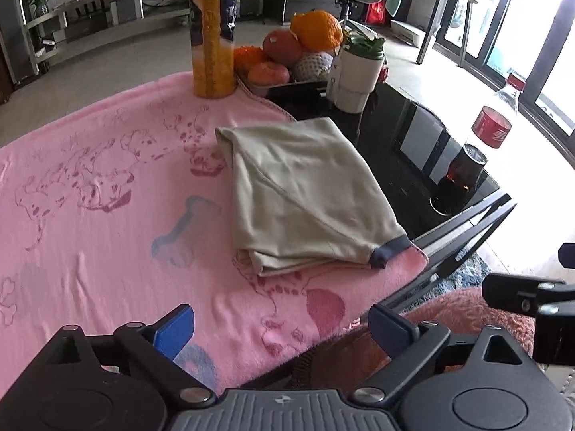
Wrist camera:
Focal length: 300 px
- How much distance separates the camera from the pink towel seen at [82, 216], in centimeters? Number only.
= 36.1
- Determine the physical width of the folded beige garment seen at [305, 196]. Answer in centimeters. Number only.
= 20.2
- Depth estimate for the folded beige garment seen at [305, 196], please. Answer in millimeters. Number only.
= 387
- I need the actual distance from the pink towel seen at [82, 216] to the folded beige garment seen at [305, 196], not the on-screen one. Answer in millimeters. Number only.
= 324
